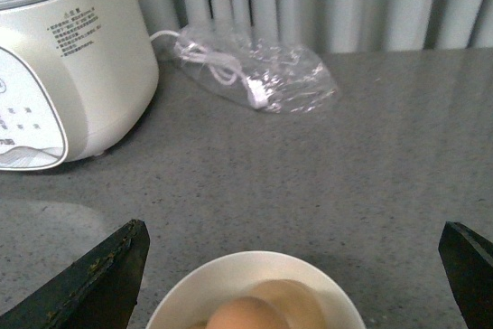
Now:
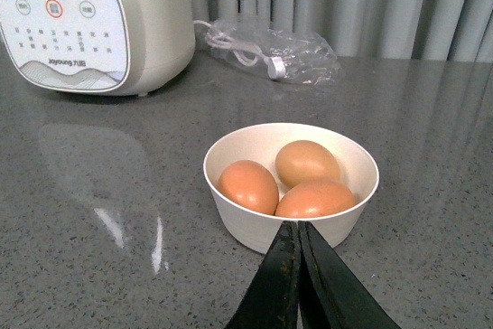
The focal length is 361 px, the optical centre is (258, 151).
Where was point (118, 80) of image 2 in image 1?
[58, 156]
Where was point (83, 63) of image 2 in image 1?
[11, 141]
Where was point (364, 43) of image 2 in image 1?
[365, 35]
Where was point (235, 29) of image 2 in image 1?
[208, 37]
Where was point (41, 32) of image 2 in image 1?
out of view
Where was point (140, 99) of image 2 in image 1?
[97, 160]
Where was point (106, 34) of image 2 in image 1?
[27, 110]
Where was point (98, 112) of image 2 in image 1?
[45, 189]
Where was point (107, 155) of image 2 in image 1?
[47, 274]
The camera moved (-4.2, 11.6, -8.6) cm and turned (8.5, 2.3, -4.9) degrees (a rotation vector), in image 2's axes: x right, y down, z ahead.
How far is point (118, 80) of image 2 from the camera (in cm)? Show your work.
In image 1: (58, 156)
Lens distortion: small
With the camera's turn undone = (58, 156) rotated by (-8.5, -2.3, 4.9) degrees = (35, 192)
Parallax in y = 192 - 80 = 112 px
Pixels from centre = 192 - 151 = 41 px
Depth = (focal length × move down - pixels from centre × move ahead) / parallax = (361 × 11.6 - 41 × (-8.6)) / 112 = (4187.6 - (-352.6)) / 112 = 4540.2 / 112 = 40.5 cm
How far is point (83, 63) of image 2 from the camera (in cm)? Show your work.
In image 1: (11, 141)
Lens distortion: small
With the camera's turn undone = (11, 141) rotated by (-8.5, -2.3, 4.9) degrees = (-12, 173)
Parallax in y = 173 - 63 = 110 px
Pixels from centre = 173 - 151 = 22 px
Depth = (focal length × move down - pixels from centre × move ahead) / parallax = (361 × 11.6 - 22 × (-8.6)) / 110 = (4187.6 - (-189.2)) / 110 = 4376.8 / 110 = 39.8 cm
